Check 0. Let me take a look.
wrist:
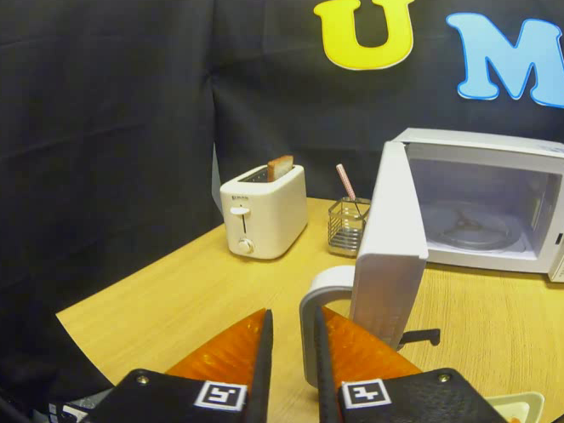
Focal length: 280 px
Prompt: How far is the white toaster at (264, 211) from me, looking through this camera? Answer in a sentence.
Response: The z-distance from the camera to the white toaster at (264, 211) is 48.6 centimetres.

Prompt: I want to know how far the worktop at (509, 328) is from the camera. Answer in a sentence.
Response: In this image, the depth of the worktop at (509, 328) is roughly 25.0 centimetres.

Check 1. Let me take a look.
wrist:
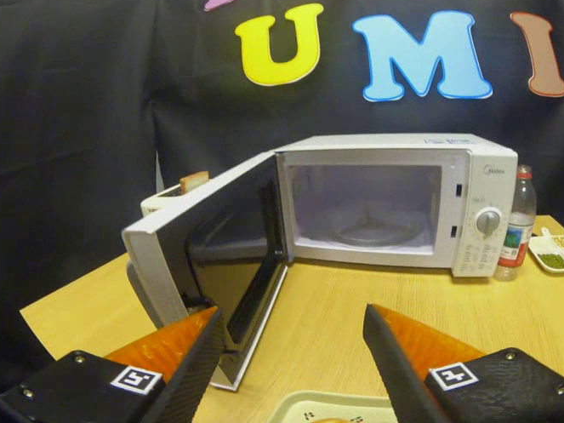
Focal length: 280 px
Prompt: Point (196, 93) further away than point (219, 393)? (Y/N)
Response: Y.

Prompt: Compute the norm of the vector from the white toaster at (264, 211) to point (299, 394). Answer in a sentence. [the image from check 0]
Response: The straight-line distance between the white toaster at (264, 211) and point (299, 394) is 33.9 centimetres.

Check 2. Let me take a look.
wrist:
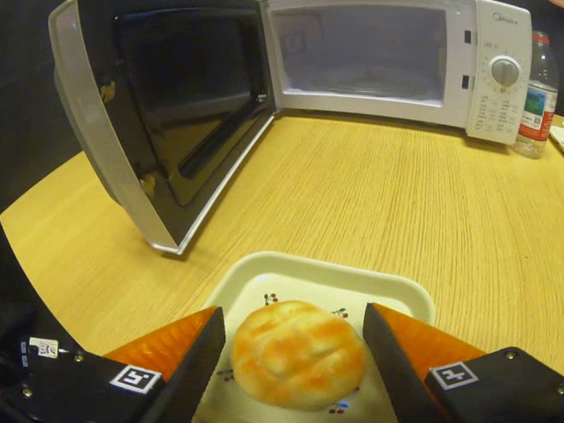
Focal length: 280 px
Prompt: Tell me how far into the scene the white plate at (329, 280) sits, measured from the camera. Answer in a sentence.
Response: The distance from the camera to the white plate at (329, 280) comes out to 18.8 centimetres.

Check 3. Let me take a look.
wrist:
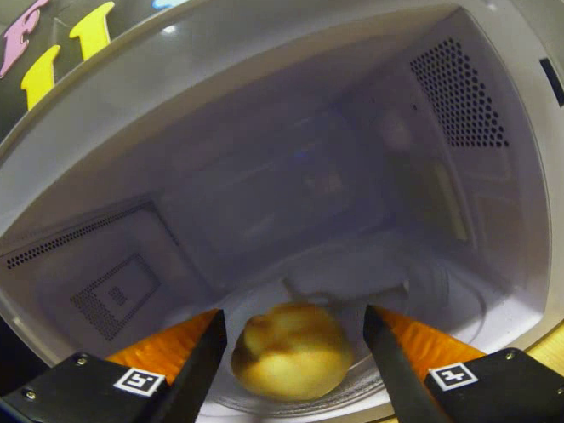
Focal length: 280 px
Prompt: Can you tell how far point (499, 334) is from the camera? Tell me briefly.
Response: The photo places point (499, 334) at a depth of 9.5 centimetres.

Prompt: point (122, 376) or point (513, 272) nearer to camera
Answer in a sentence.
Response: The nearer to the camera, of point (122, 376) and point (513, 272), is point (122, 376).

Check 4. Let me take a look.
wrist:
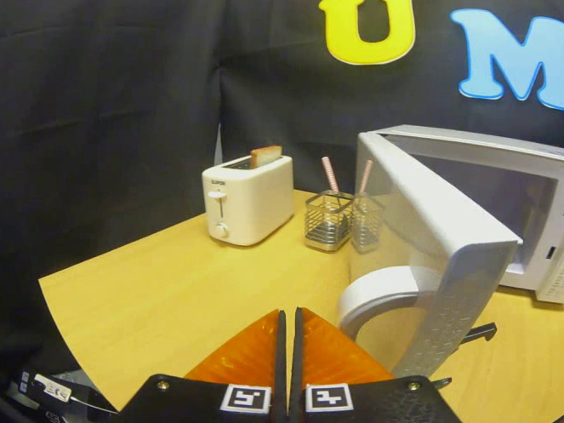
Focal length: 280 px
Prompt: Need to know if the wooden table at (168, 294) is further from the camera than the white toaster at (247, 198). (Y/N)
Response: N.

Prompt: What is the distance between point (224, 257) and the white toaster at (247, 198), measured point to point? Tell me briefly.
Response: Point (224, 257) and the white toaster at (247, 198) are 13.9 centimetres apart.

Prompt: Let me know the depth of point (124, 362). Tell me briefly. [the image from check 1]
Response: The z-distance from the camera to point (124, 362) is 8.0 centimetres.

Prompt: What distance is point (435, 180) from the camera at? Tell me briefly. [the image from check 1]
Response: Point (435, 180) has a depth from the camera of 38.7 centimetres.

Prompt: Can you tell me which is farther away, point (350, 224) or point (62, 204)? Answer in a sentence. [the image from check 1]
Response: Between point (350, 224) and point (62, 204), the object deeper in the scene is point (62, 204).

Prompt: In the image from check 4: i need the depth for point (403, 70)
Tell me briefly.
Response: From the lens, point (403, 70) is about 58.7 centimetres away.

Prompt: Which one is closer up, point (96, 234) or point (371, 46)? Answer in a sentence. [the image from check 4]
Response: From the camera's viewpoint, the closer of point (96, 234) and point (371, 46) is point (371, 46).

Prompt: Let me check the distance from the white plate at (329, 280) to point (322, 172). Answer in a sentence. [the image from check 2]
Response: Between the white plate at (329, 280) and point (322, 172), the distance is 16.5 centimetres.

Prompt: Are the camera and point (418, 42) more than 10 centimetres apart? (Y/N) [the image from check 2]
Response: Y.

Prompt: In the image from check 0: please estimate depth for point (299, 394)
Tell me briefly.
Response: The scene depth at point (299, 394) is 24.4 centimetres.

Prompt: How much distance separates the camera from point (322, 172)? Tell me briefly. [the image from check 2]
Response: The depth of point (322, 172) is 31.3 centimetres.

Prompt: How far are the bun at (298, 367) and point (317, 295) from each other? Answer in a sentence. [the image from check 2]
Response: The direct distance between the bun at (298, 367) and point (317, 295) works out to 7.9 centimetres.

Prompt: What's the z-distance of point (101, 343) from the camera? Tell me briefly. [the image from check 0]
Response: The depth of point (101, 343) is 30.7 centimetres.

